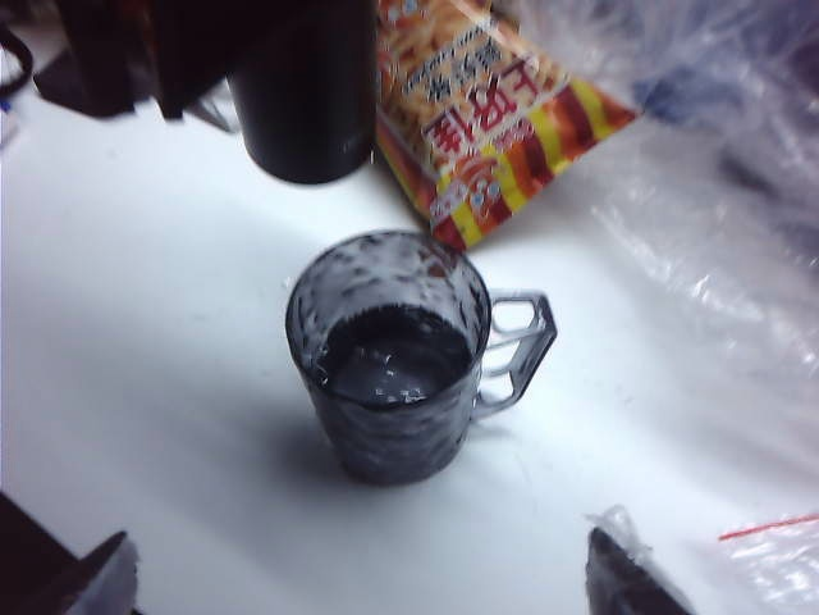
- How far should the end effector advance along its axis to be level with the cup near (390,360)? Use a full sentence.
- In the gripper's forward direction, the gap from the tips to the cup near (390,360) measures 17.7 cm.
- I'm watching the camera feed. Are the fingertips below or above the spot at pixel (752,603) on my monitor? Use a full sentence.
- The fingertips appear above the spot at pixel (752,603) in the image.
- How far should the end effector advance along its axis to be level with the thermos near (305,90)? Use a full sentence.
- In the gripper's forward direction, the gap from the tips to the thermos near (305,90) measures 16.5 cm.
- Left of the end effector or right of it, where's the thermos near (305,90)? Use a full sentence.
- The lateral correction needed for the thermos near (305,90) is to the left.
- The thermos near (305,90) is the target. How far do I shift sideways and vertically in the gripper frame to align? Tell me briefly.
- Shift 3.6 cm to the left and 3.6 cm up.
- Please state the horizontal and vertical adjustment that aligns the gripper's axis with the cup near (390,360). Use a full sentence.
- Move the gripper 0.8 cm to the left and 9.8 cm down.
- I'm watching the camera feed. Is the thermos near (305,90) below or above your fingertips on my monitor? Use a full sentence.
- The thermos near (305,90) appears above the fingertips in the picture.
